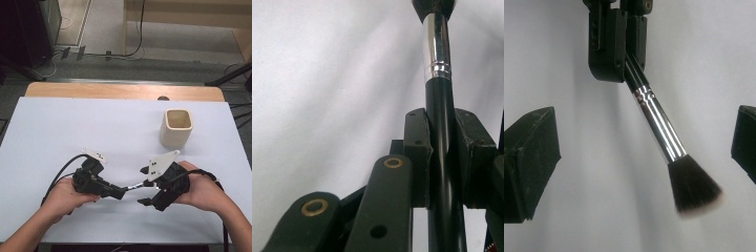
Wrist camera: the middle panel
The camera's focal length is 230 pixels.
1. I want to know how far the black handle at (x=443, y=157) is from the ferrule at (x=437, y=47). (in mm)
48 mm
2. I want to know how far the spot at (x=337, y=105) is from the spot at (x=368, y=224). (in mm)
101 mm
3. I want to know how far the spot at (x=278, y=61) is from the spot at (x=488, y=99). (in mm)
198 mm
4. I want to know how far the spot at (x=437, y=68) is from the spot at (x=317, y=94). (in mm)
76 mm
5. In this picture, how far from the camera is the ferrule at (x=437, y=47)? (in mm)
96 mm
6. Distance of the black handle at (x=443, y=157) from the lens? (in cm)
8.0 cm
